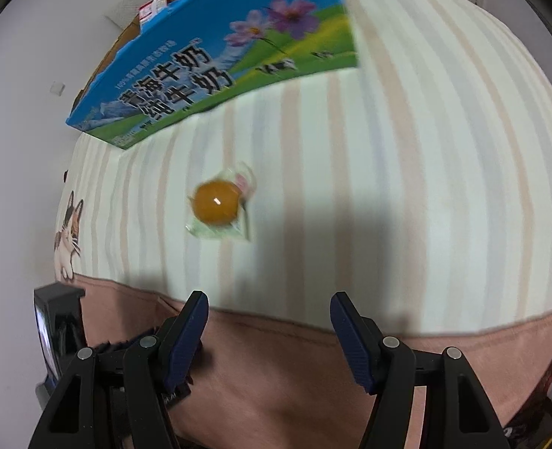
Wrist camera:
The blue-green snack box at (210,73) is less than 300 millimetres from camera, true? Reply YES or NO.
YES
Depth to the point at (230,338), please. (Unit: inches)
Looks like 7.9 inches.
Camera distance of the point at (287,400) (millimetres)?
Close to 171 millimetres.
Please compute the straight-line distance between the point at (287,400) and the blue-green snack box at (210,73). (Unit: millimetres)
About 324 millimetres apart.
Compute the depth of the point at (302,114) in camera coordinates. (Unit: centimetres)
Somewhere near 19.6 centimetres.
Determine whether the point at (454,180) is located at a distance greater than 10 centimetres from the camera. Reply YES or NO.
YES
